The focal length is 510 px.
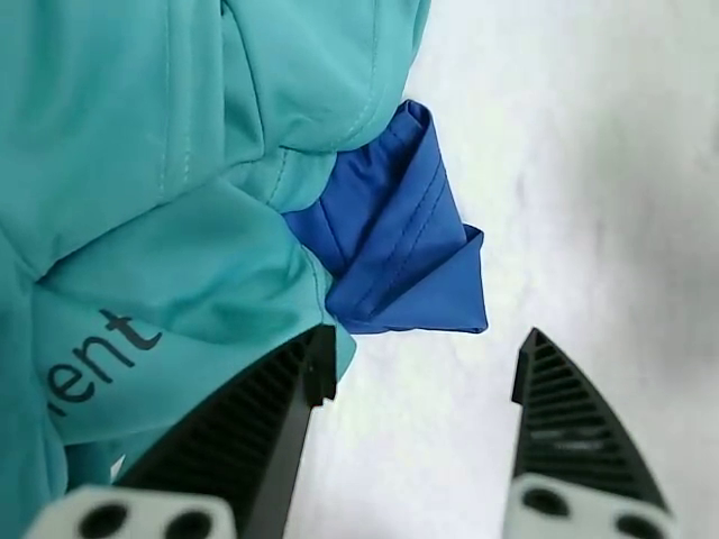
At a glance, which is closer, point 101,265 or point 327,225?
point 101,265

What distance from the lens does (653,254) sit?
214mm

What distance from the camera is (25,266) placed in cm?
12.5

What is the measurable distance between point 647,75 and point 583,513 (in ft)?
0.60

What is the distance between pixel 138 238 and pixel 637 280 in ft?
0.64

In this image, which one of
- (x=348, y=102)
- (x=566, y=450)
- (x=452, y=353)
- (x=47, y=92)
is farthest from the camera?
(x=452, y=353)

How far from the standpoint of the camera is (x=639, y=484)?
0.08 m

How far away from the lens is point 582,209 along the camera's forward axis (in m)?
0.21

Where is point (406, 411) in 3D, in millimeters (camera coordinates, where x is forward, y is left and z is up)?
(237, -22, -67)

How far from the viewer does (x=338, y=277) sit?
19.1 cm

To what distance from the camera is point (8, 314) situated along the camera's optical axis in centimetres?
12.4

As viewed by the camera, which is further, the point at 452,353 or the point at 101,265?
the point at 452,353

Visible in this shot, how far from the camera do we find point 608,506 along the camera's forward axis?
0.07 metres

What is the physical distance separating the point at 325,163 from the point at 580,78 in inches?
4.09

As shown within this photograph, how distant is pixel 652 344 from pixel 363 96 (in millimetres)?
165

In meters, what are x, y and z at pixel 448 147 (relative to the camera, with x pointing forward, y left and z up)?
(0.204, -0.036, 0.049)

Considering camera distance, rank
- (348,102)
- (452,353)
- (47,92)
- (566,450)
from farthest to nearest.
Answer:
(452,353)
(348,102)
(47,92)
(566,450)

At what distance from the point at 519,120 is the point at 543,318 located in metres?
0.09

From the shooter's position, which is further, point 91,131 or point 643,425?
point 643,425

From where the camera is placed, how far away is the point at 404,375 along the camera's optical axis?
0.762 ft

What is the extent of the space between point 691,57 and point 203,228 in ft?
0.63

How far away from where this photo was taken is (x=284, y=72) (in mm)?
156

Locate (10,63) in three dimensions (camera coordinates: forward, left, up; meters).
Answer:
(0.126, 0.087, 0.051)
